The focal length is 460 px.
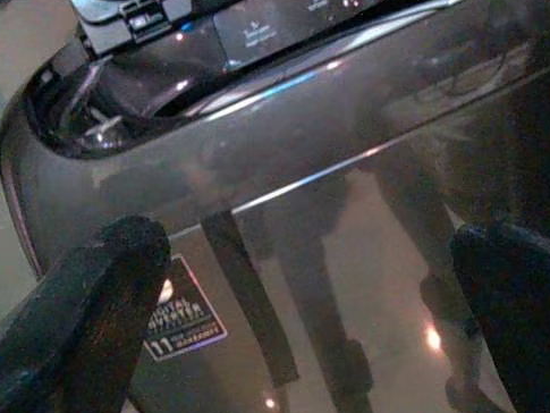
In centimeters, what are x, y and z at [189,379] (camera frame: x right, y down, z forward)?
(-5.2, 10.5, 28.1)

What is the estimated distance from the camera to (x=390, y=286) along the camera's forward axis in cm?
27.6

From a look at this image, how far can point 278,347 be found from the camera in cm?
28.0

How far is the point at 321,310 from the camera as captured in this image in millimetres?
273

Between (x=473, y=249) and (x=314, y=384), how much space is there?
23.2 cm

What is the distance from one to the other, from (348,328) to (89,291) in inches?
9.30

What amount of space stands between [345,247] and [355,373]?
9.7 cm

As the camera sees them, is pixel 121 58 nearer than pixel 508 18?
No

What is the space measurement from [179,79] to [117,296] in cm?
53.4

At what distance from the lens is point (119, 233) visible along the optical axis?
0.279 ft

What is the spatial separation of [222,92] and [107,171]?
39.4 cm

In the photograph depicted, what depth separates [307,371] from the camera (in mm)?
293

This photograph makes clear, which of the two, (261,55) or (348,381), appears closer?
(348,381)

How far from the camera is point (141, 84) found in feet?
1.754

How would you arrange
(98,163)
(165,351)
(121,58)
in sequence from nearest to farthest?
(98,163) < (165,351) < (121,58)

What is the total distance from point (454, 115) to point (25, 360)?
0.233 m

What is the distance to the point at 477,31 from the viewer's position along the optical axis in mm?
227

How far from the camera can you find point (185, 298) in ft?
0.838

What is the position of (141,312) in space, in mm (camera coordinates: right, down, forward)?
(-26, 20, 88)

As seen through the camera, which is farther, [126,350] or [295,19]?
[295,19]

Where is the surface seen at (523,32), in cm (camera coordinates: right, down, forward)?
(12.8, -9.0, 23.3)

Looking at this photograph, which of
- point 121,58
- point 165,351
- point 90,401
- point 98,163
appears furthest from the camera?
point 121,58

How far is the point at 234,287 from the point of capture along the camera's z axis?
0.257 meters
